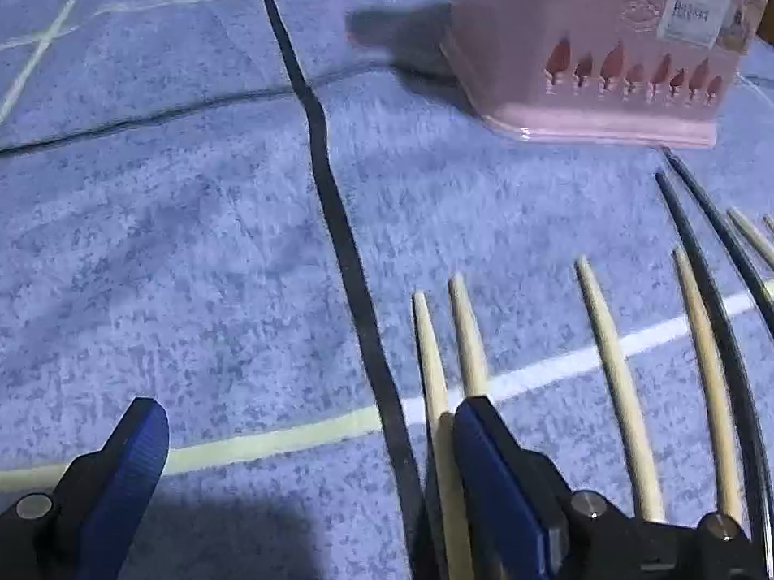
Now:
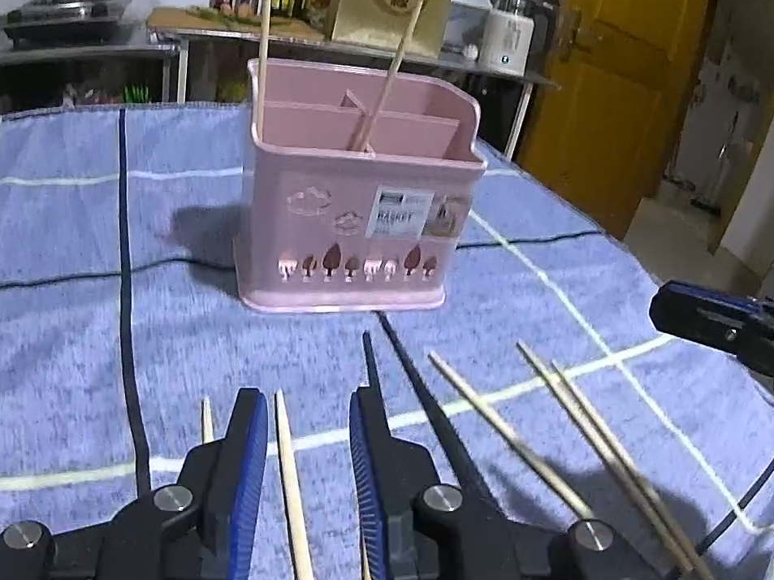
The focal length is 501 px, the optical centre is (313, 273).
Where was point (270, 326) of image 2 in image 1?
[543, 156]
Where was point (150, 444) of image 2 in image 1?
[395, 373]
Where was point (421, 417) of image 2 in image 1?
[747, 300]
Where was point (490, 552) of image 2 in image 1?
on the gripper
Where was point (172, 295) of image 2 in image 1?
[386, 111]
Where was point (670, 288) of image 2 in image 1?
moved
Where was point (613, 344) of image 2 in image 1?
out of view
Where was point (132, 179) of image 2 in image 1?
out of view
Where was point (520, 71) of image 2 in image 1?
out of view
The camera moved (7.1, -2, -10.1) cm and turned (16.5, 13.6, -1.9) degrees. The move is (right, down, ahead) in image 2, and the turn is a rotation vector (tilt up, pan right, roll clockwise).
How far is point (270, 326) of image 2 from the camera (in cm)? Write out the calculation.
In image 1: (543, 156)
Lens distortion: too large to triangulate
Depth ≈ 30.3 cm
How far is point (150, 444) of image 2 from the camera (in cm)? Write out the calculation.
In image 1: (395, 373)
Lens distortion: too large to triangulate
Depth ≈ 22.2 cm
